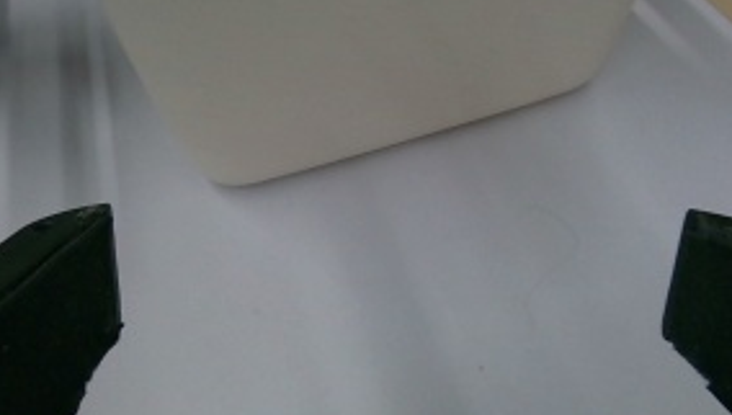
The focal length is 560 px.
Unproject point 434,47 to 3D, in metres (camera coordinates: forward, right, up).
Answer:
(0.244, 0.030, 0.070)

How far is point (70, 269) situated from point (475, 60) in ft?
0.74

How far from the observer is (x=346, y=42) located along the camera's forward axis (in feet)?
0.73

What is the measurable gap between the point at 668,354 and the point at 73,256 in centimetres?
25.3

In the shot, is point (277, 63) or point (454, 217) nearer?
point (277, 63)

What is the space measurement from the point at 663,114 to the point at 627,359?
0.15 m

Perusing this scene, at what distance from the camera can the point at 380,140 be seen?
0.962 feet

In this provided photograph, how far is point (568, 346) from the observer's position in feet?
0.83

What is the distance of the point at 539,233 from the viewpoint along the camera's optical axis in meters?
0.28

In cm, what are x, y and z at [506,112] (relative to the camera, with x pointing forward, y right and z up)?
(32.4, 8.0, 5.5)

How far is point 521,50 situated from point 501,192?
0.238ft

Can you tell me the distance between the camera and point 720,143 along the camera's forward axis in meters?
0.31

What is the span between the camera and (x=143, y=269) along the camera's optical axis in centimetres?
27.6

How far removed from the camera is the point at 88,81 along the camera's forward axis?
343 mm

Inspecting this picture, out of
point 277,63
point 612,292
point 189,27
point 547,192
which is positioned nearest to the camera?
point 189,27

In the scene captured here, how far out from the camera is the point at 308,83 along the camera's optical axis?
0.24 meters

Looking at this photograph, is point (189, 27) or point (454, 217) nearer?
point (189, 27)

